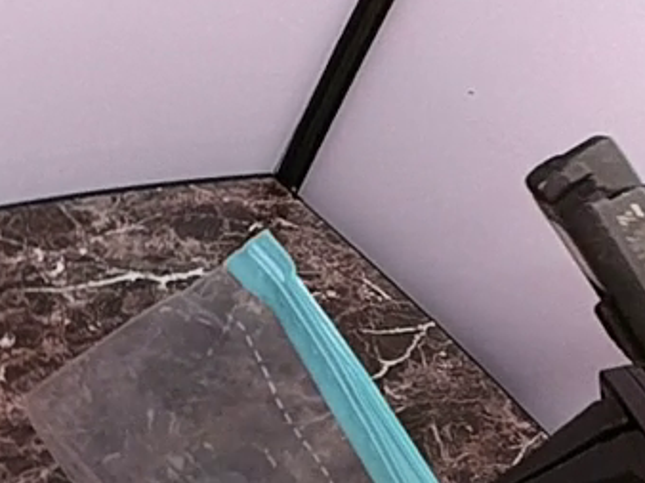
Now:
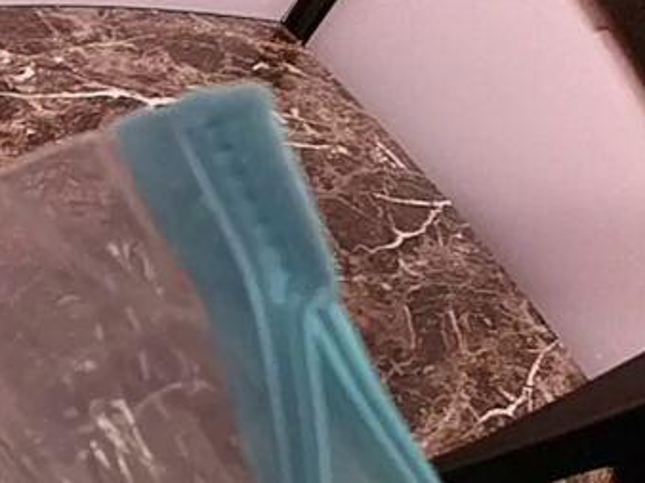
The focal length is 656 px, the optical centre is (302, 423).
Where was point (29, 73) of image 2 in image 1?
[60, 268]
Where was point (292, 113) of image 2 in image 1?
hidden
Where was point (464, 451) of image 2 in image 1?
moved
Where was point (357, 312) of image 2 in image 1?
hidden
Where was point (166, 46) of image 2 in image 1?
[172, 223]
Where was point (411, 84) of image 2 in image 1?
[392, 218]
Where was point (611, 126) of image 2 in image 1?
hidden
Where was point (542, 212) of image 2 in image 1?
[518, 318]
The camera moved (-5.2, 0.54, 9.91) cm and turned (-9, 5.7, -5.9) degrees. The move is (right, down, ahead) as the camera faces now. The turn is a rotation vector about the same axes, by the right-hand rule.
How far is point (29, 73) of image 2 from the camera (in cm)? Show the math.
Same point in image 1: (60, 268)
Lens distortion: too large to triangulate
Estimated depth ~ 39.2 cm
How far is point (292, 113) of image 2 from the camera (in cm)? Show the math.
Same point in image 1: hidden, so can't triangulate
Estimated depth ~ 54.7 cm
